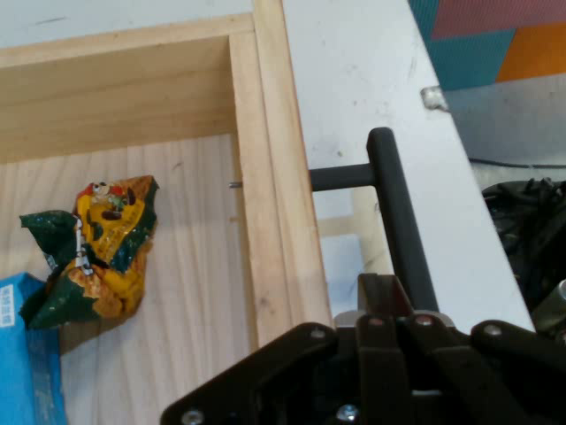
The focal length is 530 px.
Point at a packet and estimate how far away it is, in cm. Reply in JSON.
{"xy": [93, 249], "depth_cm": 28.2}
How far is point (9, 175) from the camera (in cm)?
36.1
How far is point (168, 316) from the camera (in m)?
0.307
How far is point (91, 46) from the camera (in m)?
0.289
